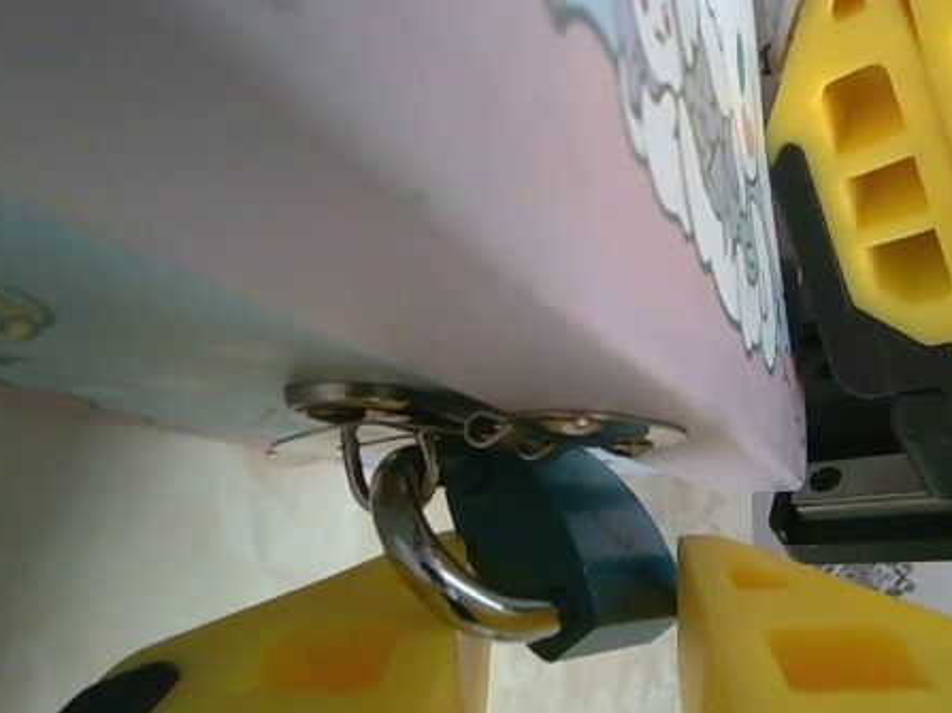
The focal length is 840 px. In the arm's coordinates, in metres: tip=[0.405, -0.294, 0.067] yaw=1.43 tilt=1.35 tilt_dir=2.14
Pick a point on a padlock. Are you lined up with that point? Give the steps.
Padlock: pixel (554, 531)
Spot straight below the gripper: (185, 549)
Gap right in the picture ≈ -0.018 m, after correcting for the viewing angle (in raw pixels, the point is right of the landing spot)
Gap up in the picture ≈ 0.005 m
Picture right, in the arm's axes = (cos(yaw), sin(yaw)) = (cos(1.43), sin(1.43)) = (0.140, 0.990)
Picture up, in the arm's axes = (-sin(yaw), cos(yaw)) = (-0.990, 0.140)
Move = gap right × picture right + gap up × picture up = -0.018 × (0.140, 0.990) + 0.005 × (-0.990, 0.140) = (-0.007, -0.017) m
Goal = tip + move = (0.405, -0.294) + (-0.007, -0.017) = (0.398, -0.311) m
Distance to move = √((-0.007)² + (-0.017)²) = 0.018 m
Lined up (within 0.02 m)? 0.018 < 0.02, so yes
